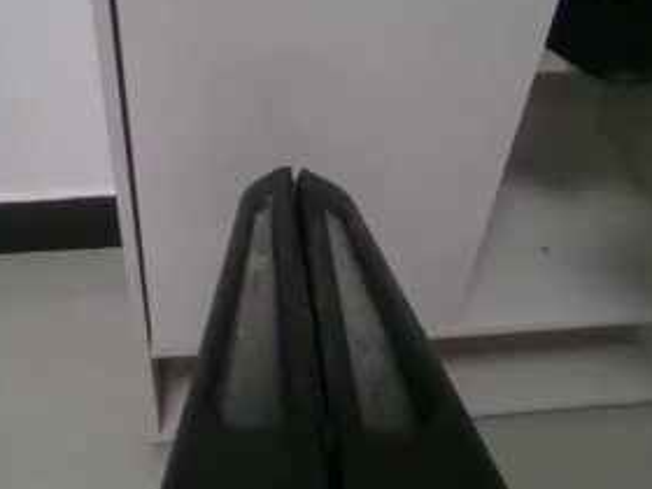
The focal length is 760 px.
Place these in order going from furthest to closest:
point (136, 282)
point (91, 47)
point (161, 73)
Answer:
1. point (91, 47)
2. point (136, 282)
3. point (161, 73)

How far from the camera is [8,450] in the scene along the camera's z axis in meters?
0.747

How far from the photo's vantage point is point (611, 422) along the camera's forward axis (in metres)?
0.855

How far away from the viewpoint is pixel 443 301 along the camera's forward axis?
2.186 feet

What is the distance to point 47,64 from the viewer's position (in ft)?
2.495

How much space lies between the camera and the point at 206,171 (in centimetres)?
50.3

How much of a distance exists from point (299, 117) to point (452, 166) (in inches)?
5.01

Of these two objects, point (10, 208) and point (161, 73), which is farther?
point (10, 208)

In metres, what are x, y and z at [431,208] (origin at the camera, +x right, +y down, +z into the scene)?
(0.076, -0.027, 0.580)

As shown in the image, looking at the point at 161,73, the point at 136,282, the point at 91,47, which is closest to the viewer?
the point at 161,73

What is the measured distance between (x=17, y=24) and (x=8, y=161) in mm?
175

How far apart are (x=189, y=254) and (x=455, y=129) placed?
0.679 feet

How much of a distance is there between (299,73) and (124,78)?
0.106m

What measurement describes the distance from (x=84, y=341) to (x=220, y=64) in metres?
0.498

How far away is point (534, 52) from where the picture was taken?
1.637ft

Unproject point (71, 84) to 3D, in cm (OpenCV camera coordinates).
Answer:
(-27.2, -17.0, 78.1)

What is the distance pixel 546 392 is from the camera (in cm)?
84.5

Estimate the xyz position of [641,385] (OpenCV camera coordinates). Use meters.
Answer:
(0.334, 0.150, 0.867)

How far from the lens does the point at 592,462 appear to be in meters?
0.819

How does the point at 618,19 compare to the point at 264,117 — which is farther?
the point at 618,19

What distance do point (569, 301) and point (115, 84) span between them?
49.3 cm

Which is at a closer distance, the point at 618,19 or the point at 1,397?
the point at 618,19

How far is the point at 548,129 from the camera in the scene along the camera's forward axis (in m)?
0.911
